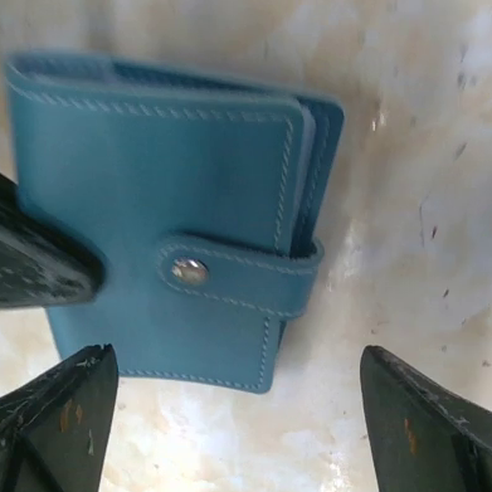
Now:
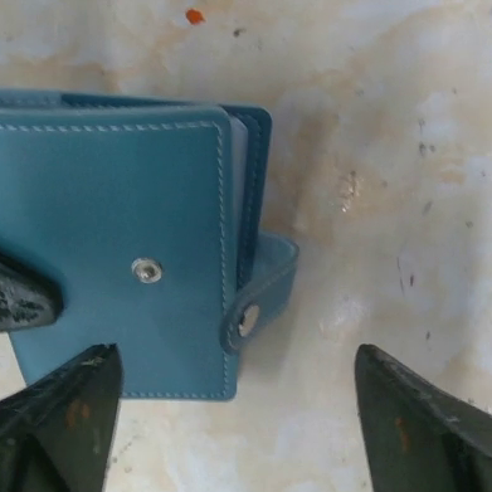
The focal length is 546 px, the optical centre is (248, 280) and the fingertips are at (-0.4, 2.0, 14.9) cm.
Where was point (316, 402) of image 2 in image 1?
[319, 352]
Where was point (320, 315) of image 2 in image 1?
[331, 265]
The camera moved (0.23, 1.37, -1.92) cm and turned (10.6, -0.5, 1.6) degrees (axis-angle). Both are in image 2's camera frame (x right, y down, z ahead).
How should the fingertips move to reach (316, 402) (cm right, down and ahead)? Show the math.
Same point in image 1: (319, 352)
Lens distortion: small
With the camera's turn undone = (319, 352) rotated by (-10.6, 0.5, -1.6) degrees = (331, 457)
Shift in y = 457 - 402 = 55 px
Pixels from centre = 457 - 280 = 177 px
Depth = (focal length * move down - pixels from centre * move ahead) / shift = (546 * 1.37 - 177 * (-1.92)) / 55 = (748.02 - (-339.84)) / 55 = 1087.86 / 55 = 19.8 cm
Right of the camera = (x - centre x) * depth / focal length = (316 - 248) * 19.8 / 546 = 2.5 cm
Down from the camera = (y - centre y) * depth / focal length = (402 - 280) * 19.8 / 546 = 4.4 cm
Offset = (right, down, depth) - fingertips = (2.5, 4.4, 19.8) - (-0.4, 2.0, 14.9) = (2.9, 2.4, 4.9) cm
Between the fingers? no
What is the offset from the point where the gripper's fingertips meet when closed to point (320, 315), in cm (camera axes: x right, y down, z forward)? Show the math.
Same point in image 1: (331, 265)
Lens distortion: small
With the camera's turn undone = (331, 265) rotated by (-10.6, 0.5, -1.6) degrees = (338, 364)
Shift in y = 364 - 315 = 49 px
Pixels from centre = 364 - 280 = 84 px
Depth = (focal length * move down - pixels from centre * move ahead) / shift = (546 * 1.37 - 84 * (-1.92)) / 49 = (748.02 - (-161.28)) / 49 = 909.3 / 49 = 18.6 cm
Right of the camera = (x - centre x) * depth / focal length = (320 - 248) * 18.6 / 546 = 2.5 cm
Down from the camera = (y - centre y) * depth / focal length = (315 - 280) * 18.6 / 546 = 1.2 cm
Offset = (right, down, depth) - fingertips = (2.5, 1.2, 18.6) - (-0.4, 2.0, 14.9) = (2.9, -0.8, 3.7) cm
Between the fingers? no
